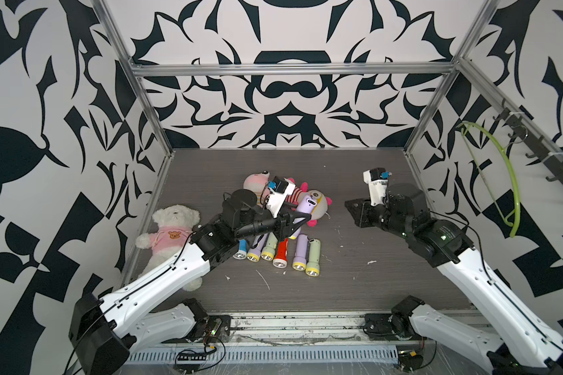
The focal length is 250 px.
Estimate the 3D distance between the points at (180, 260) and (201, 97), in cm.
75.6
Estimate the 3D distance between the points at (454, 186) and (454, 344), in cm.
60.4
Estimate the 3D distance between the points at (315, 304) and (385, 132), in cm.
82.7
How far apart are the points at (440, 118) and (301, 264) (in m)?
0.814
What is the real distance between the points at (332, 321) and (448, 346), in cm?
30.3
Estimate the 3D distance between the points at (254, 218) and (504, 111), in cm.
75.6
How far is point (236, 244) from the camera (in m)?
0.547
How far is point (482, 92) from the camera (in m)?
0.804
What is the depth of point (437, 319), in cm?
59.0
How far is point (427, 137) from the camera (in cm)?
113.7
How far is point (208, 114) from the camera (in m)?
1.126
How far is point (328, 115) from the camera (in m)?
1.130
